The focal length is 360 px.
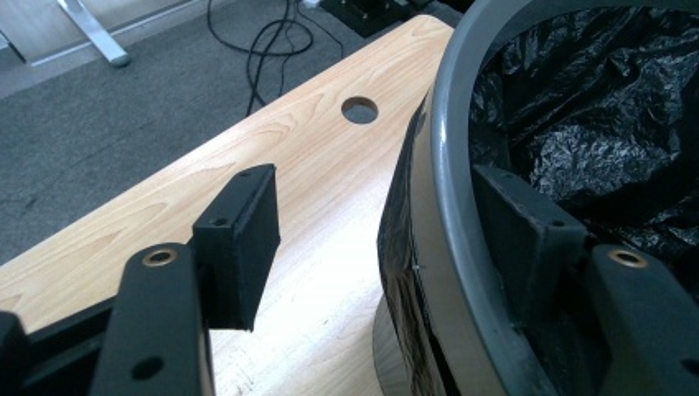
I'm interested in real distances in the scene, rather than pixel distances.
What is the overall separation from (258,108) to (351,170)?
97.3 centimetres

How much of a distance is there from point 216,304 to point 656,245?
0.244 metres

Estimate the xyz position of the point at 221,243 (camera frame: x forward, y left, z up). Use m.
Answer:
(0.078, 0.028, -0.010)

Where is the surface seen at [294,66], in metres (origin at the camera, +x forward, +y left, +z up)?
(1.422, 0.219, 0.522)

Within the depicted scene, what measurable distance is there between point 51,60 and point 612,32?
5.678 feet

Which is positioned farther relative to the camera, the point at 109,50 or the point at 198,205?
the point at 109,50

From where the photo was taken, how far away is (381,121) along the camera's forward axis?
1.544 feet

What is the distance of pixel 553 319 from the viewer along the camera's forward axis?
0.074 m

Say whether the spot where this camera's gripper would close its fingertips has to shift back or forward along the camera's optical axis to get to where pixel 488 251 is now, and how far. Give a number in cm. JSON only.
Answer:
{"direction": "back", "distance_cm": 2.5}

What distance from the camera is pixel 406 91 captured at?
0.502 meters

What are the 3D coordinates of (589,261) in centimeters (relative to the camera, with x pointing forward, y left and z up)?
(6.9, -4.7, -1.2)

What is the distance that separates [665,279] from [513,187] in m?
0.033

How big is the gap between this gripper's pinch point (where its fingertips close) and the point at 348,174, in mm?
317

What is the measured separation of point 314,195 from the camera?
15.94 inches

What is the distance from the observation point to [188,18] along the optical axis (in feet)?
4.951

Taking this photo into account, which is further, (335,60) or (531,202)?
(335,60)

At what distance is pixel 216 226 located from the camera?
0.078 meters

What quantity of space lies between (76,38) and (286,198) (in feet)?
5.016

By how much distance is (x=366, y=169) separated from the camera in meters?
0.429

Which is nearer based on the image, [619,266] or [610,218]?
[619,266]

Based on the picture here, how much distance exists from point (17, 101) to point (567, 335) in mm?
1671

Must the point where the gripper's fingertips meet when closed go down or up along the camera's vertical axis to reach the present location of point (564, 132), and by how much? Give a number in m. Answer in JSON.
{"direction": "up", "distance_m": 0.031}

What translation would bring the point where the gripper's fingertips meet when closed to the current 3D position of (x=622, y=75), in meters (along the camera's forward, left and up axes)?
(0.081, -0.141, 0.061)

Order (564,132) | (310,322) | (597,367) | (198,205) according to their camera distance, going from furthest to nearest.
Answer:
(198,205) > (310,322) > (564,132) > (597,367)

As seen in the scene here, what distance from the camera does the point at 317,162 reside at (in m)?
0.428

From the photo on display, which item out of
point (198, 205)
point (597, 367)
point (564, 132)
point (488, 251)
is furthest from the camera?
point (198, 205)

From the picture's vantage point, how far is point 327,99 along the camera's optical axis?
1.580 feet
